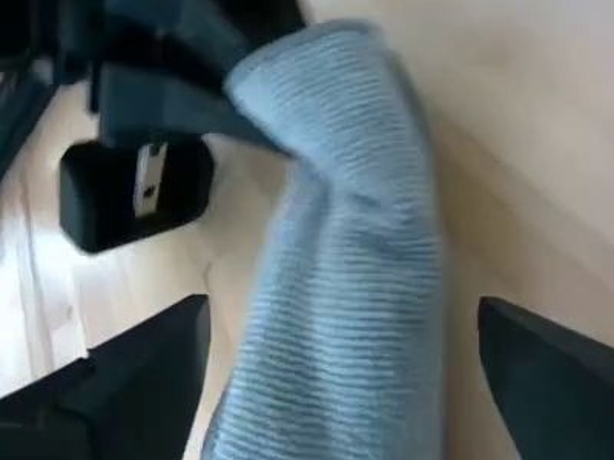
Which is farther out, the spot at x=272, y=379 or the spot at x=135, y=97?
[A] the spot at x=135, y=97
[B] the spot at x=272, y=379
[A]
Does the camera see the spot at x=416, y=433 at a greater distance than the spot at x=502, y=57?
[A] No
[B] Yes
[A]
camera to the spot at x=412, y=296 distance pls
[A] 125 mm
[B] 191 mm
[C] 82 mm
[A]
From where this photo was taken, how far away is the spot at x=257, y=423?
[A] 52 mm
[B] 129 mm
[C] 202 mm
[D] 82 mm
[B]
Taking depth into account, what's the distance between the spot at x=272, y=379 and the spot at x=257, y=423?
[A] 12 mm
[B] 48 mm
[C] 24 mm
[A]
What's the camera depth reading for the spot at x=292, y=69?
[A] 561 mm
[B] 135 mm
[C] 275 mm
[B]
